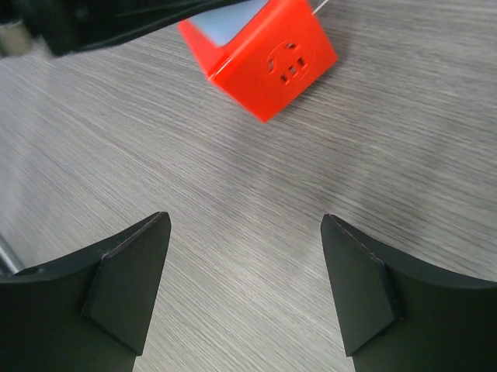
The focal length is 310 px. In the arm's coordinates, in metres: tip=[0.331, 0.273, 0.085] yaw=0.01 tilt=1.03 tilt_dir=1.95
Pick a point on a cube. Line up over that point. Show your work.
Cube: at (268, 59)
Going straight down, the gripper lands at: (297, 216)
Gap right in the picture ≈ 0.012 m (measured in the arm's xy plane; from this camera angle, the point appears left of the landing spot)
Gap up in the picture ≈ 0.081 m
Picture right, in the arm's axes = (cos(yaw), sin(yaw)) = (cos(0.01), sin(0.01)) = (1.000, 0.010)
Picture up, in the arm's axes = (-sin(yaw), cos(yaw)) = (-0.010, 1.000)
Move = gap right × picture right + gap up × picture up = 0.012 × (1.000, 0.010) + 0.081 × (-0.010, 1.000) = (0.011, 0.081) m
Target = tip + move = (0.331, 0.273) + (0.011, 0.081) = (0.342, 0.354) m
Length of the move = √(0.011² + 0.081²) = 0.082 m
Lined up before moving (within 0.02 m)? 0.082 ≥ 0.02, so no
